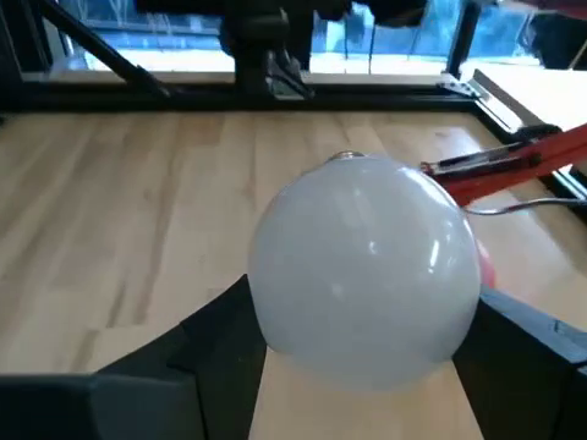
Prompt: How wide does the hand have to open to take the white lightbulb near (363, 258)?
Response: 0.050 m

